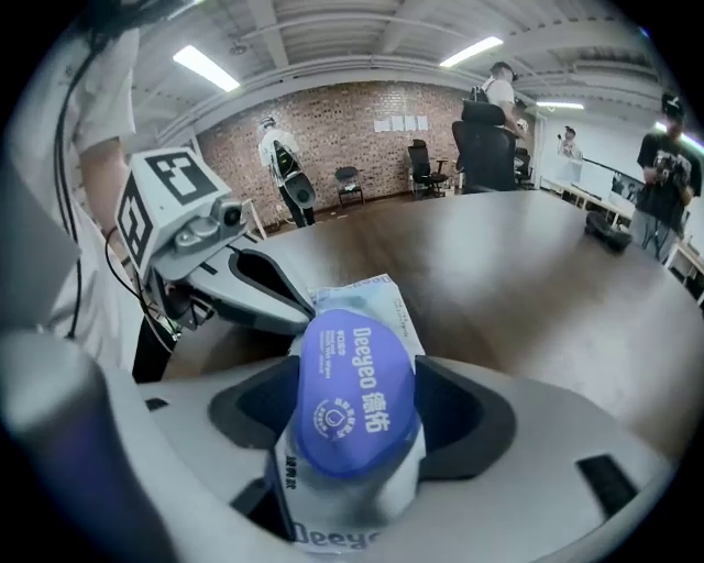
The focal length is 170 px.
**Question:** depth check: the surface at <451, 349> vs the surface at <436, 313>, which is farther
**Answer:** the surface at <436, 313>

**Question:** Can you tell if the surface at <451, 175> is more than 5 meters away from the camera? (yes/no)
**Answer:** no

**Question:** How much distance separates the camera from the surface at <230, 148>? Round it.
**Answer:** approx. 2.2 meters

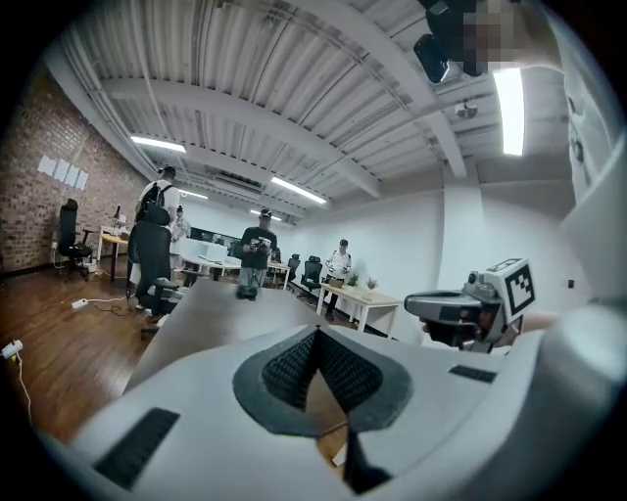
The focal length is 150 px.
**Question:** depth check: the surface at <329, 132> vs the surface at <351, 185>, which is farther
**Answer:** the surface at <351, 185>

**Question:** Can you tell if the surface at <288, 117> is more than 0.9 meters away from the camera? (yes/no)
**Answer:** yes

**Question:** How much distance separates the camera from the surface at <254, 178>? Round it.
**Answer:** approx. 3.2 meters

